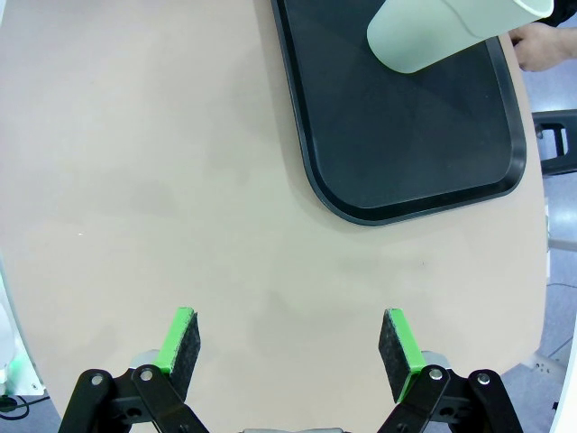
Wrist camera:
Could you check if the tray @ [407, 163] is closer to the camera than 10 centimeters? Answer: No
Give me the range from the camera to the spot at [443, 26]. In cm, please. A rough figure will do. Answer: ~17 centimeters
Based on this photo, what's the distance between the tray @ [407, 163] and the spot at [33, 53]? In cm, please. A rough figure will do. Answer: ~38 centimeters
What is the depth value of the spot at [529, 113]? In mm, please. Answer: ~315 millimeters
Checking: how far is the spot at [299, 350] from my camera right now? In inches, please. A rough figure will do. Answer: ~11 inches
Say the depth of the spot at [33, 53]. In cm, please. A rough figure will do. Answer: ~21 centimeters
